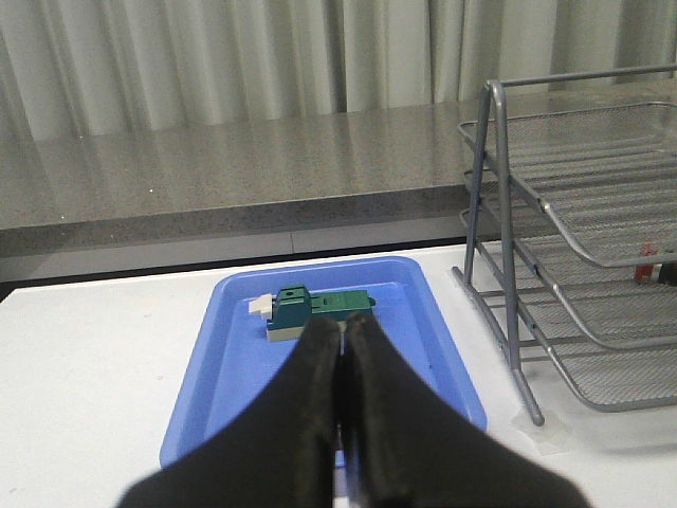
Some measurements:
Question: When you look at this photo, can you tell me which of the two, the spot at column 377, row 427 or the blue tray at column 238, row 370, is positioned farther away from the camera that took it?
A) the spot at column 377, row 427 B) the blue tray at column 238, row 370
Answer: B

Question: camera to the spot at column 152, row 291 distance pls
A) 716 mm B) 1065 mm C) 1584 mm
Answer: A

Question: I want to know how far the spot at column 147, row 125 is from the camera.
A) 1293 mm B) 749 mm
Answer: A

